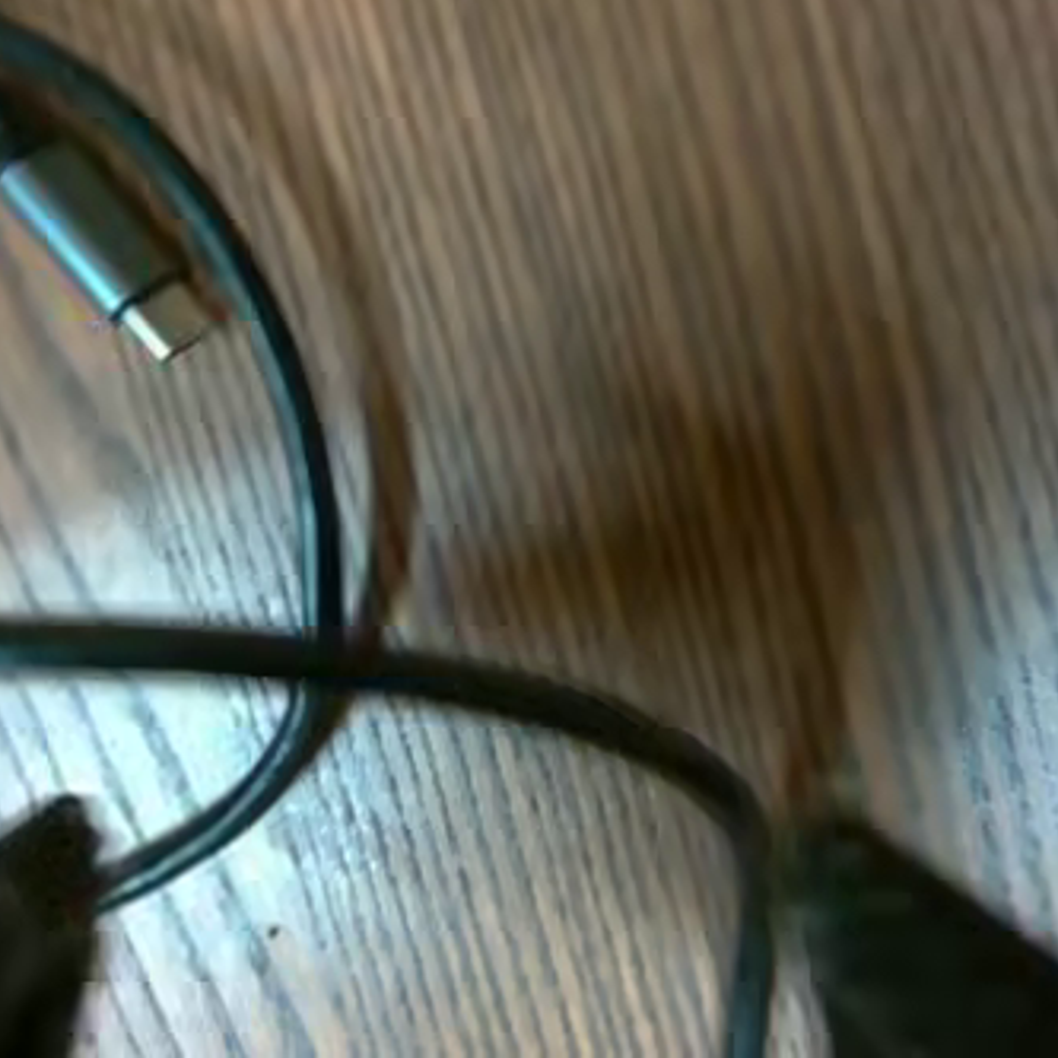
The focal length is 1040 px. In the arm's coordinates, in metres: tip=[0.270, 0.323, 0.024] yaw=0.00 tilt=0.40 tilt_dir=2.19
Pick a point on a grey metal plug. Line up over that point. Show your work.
Grey metal plug: pixel (109, 249)
Going straight down, the gripper lands at: (509, 737)
Gap right in the picture ≈ -0.046 m
Gap up in the picture ≈ 0.057 m
Picture right, in the arm's axes = (cos(yaw), sin(yaw)) = (cos(0.00), sin(0.00)) = (1.000, 0.000)
Picture up, in the arm's axes = (-sin(yaw), cos(yaw)) = (0.000, 1.000)
Move = gap right × picture right + gap up × picture up = -0.046 × (1.000, 0.000) + 0.057 × (0.000, 1.000) = (-0.046, 0.057) m
Target = tip + move = (0.270, 0.323) + (-0.046, 0.057) = (0.224, 0.380) m
Length of the move = √((-0.046)² + 0.057²) = 0.073 m
Lined up already (within 0.02 m)? 0.073 ≥ 0.02, so no
